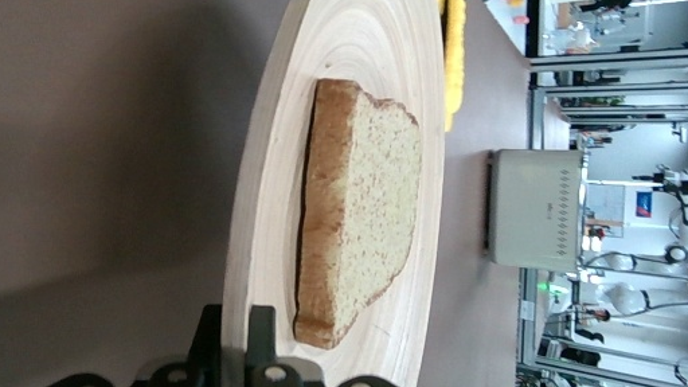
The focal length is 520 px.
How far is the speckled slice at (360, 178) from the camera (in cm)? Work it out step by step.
Physical size ~ 11.1 cm
Edges: (346, 334), (369, 94)
Size in pixels = sqrt((369 - 346)**2 + (334 - 94)**2) = 241 px
Depth = focal length * physical size / size in pixels = 520 * 11.1 / 241 = 24.0 cm
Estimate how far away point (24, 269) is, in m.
0.21
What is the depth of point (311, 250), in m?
0.22
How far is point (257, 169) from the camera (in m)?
0.14
